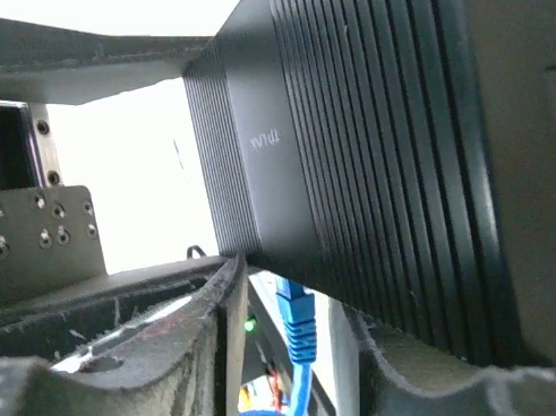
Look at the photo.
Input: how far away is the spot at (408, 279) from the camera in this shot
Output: The range from the camera to the spot at (408, 279) is 7.8 cm.
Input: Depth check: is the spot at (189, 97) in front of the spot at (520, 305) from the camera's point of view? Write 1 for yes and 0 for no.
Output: 0
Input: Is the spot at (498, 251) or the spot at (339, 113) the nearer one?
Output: When the spot at (498, 251) and the spot at (339, 113) are compared by distance to the camera, the closer is the spot at (498, 251).
